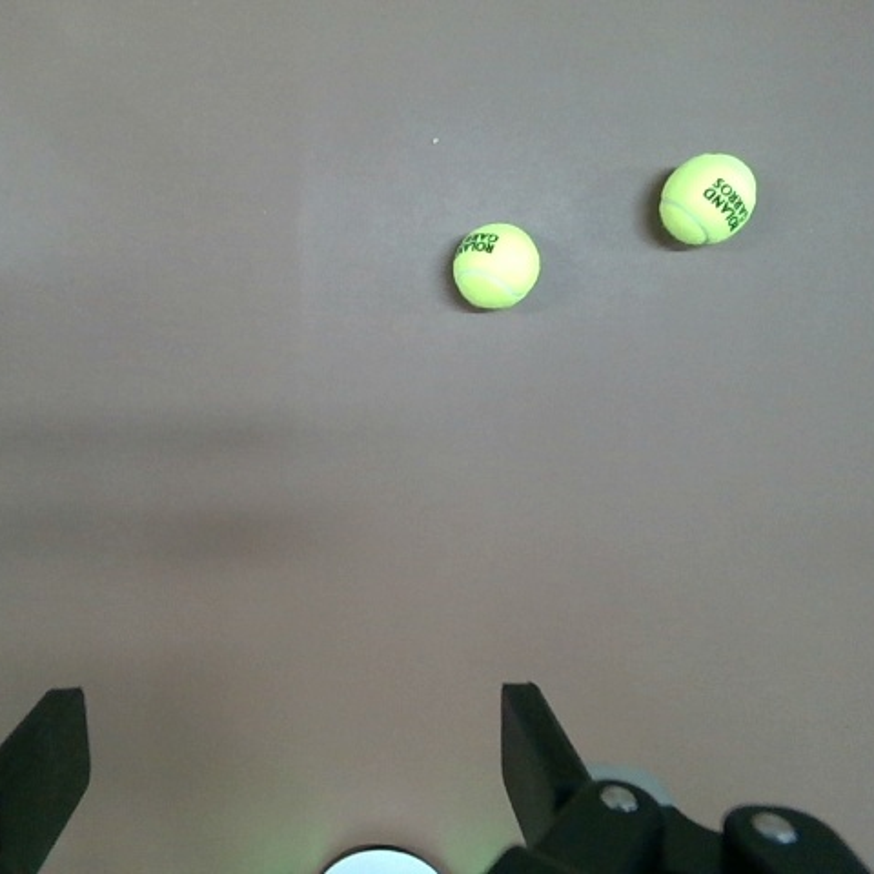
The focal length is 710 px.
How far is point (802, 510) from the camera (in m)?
0.627
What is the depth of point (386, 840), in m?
0.699
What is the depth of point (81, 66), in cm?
58.5
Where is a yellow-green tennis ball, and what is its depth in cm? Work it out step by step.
Pixel: (711, 192)
Opposite edges: (707, 155), (707, 243)
Span in the image = 243 − 155 = 88 px
True span ≈ 6.5 cm
Distance from the camera = focal length × true span / span in the image = 710 × 6.5 / 88 = 52.4 cm
